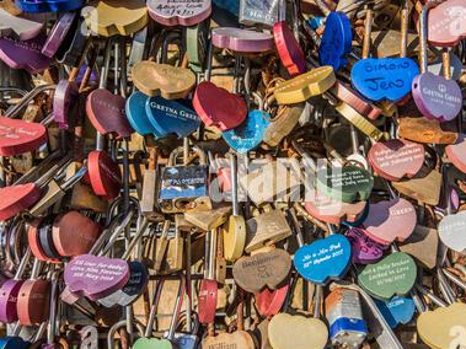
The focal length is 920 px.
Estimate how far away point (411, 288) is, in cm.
70.5
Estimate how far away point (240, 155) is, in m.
0.739
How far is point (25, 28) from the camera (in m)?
0.735
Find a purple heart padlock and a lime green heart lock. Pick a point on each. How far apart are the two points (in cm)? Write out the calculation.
Purple heart padlock: at (434, 86), depth ~ 70.8 cm
Lime green heart lock: at (157, 345), depth ~ 70.2 cm
Offset across the image ~ 29.0 cm
Depth offset = 70.8 - 70.2 = 0.6 cm
Straight-line distance = sqrt(offset across the image**2 + depth offset**2) = sqrt(29.0**2 + 0.6**2) = 29.0 cm
